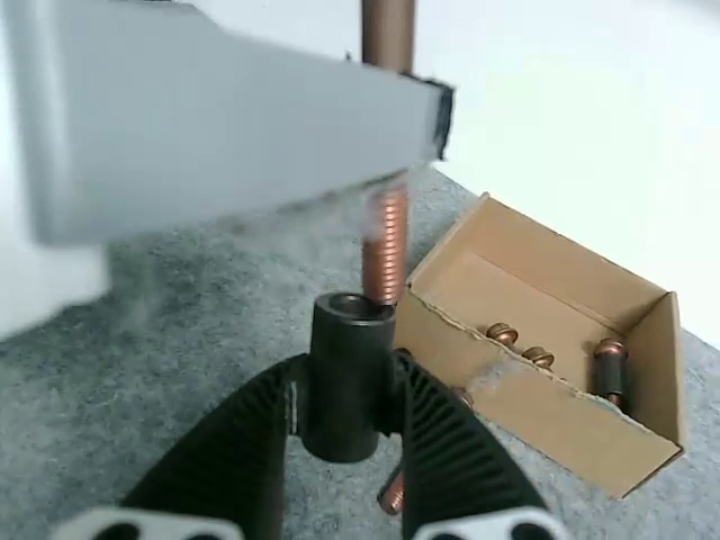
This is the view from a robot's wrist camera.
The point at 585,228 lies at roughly 44.9 cm from the camera.
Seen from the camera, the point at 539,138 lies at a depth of 44.6 cm.
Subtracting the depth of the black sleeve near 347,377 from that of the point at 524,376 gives 14.1 cm.
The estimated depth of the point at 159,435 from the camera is 21.1 cm.
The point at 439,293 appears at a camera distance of 34.5 cm.
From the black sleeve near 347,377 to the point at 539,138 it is 39.6 cm.
